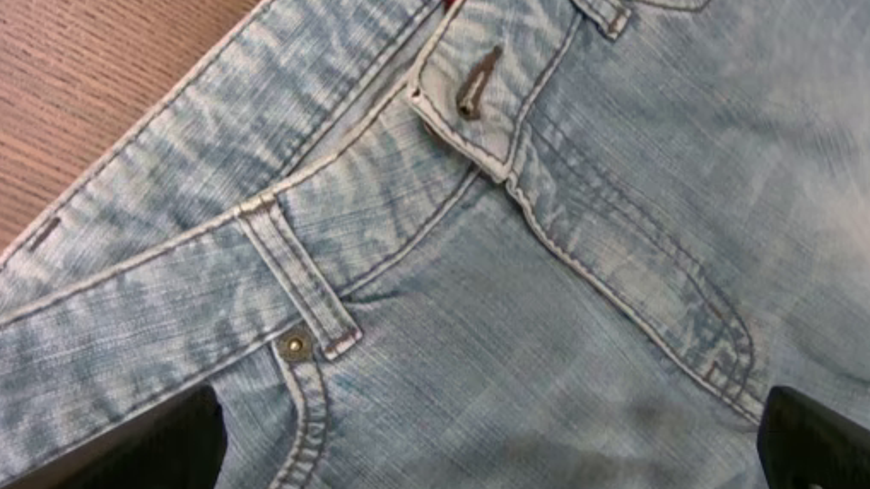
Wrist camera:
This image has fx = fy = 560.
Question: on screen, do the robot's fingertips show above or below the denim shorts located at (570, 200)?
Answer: Below

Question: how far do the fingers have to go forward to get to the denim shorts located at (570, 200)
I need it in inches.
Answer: Approximately 4.7 inches

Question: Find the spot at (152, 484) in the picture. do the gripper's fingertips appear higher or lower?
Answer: Higher

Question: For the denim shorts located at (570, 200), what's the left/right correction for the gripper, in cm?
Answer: Right: 2.8 centimetres

